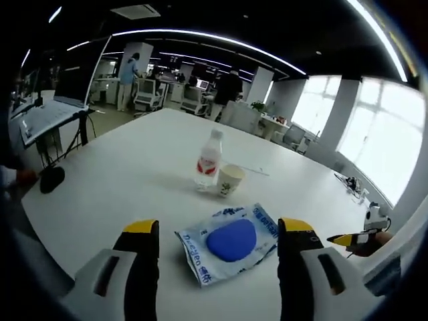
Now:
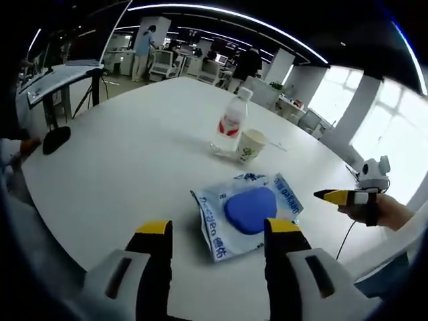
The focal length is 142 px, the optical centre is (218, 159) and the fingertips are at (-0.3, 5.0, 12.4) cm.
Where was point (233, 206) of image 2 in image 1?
[214, 239]
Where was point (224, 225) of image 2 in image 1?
[207, 256]
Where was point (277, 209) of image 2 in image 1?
[257, 237]
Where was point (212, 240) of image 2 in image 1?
[198, 269]
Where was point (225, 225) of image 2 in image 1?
[208, 256]
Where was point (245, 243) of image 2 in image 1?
[228, 269]
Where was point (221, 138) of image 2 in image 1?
[201, 176]
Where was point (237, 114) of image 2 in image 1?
[212, 153]
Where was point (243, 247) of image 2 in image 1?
[227, 272]
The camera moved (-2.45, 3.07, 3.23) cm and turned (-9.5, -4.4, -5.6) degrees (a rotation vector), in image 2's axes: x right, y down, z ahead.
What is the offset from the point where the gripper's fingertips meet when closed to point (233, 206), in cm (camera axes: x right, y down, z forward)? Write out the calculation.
Match in image 1: (214, 239)
Lens distortion: too large to triangulate
Depth by eye ~ 20.4 cm
Right of the camera ~ 2.3 cm
Down from the camera ~ 7.1 cm
Offset = (right, down, depth) - fingertips = (2.3, 7.1, 20.4) - (-0.3, 5.0, 12.4) = (2.6, 2.1, 8.0) cm
Is that point where the fingertips would close? no
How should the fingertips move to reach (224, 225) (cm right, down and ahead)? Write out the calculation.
Match in image 1: (207, 256)
Lens distortion: too large to triangulate
Depth by eye ~ 18.4 cm
Right of the camera ~ 0.8 cm
Down from the camera ~ 9.4 cm
Offset = (right, down, depth) - fingertips = (0.8, 9.4, 18.4) - (-0.3, 5.0, 12.4) = (1.1, 4.4, 6.0) cm
Is that point where the fingertips would close? no
